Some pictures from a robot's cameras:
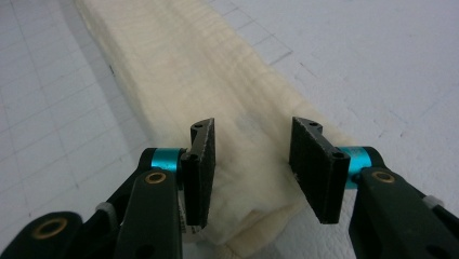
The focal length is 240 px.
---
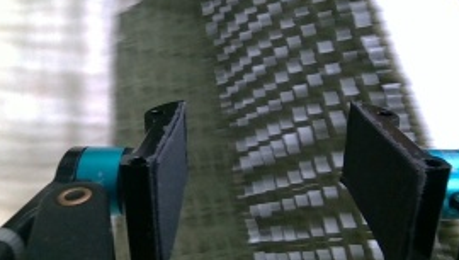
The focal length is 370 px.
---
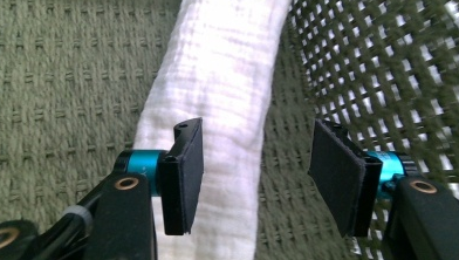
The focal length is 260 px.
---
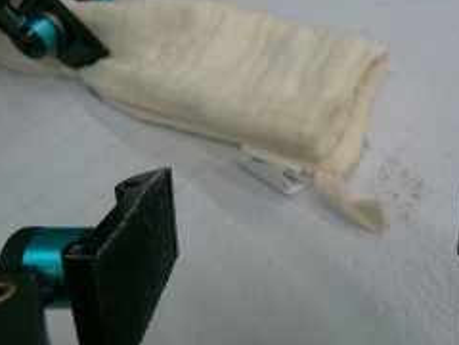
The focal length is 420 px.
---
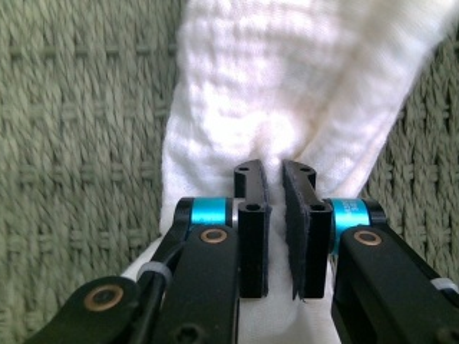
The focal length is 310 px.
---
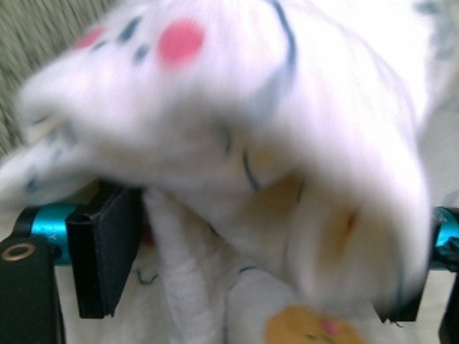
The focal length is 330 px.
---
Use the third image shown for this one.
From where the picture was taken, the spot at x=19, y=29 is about 6 inches away.
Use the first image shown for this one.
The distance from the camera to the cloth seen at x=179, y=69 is 6 inches.
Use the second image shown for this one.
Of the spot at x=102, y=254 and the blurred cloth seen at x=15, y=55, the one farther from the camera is the blurred cloth seen at x=15, y=55.
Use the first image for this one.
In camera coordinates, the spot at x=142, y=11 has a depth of 7 inches.
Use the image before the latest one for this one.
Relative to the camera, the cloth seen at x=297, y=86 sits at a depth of 5 inches.
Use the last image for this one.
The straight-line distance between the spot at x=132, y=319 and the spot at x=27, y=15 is 4 inches.
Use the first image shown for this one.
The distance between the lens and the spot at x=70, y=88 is 6 inches.
